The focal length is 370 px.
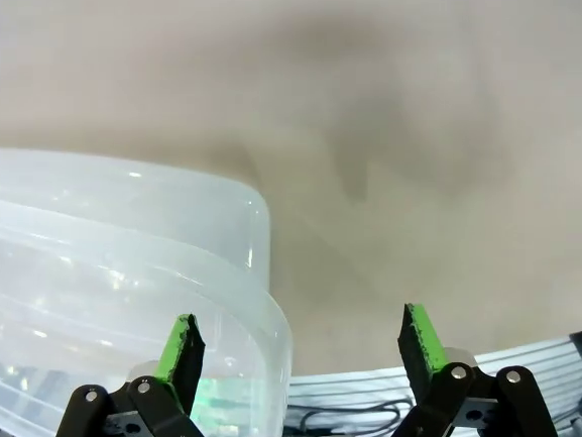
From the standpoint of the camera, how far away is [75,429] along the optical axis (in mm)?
73

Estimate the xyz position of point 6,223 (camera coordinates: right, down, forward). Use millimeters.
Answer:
(-202, 1, 204)

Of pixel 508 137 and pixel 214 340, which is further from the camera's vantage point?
pixel 214 340

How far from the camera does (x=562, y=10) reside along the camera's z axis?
0.117m

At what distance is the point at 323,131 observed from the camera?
16.3cm

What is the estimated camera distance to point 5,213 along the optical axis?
0.202 meters

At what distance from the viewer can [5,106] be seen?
0.541ft

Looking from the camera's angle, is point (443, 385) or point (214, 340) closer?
point (443, 385)

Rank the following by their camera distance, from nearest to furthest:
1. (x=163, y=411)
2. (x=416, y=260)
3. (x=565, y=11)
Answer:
(x=163, y=411), (x=565, y=11), (x=416, y=260)

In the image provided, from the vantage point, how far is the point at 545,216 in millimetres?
171

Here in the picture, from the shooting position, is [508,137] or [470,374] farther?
[508,137]

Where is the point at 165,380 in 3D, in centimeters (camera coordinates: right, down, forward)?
(-3.7, 4.7, 9.6)

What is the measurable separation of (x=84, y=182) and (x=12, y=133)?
0.203 ft

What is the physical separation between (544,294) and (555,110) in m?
0.122

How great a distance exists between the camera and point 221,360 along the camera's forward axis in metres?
0.233

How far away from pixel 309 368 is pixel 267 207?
0.426ft

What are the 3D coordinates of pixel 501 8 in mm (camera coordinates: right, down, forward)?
(93, -94, 124)

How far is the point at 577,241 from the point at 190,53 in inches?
9.40

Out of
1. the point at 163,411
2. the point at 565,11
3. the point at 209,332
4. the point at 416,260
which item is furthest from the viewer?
the point at 209,332

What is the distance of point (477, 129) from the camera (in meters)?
0.154

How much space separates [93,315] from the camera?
0.225 meters

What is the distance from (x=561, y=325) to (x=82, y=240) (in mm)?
333
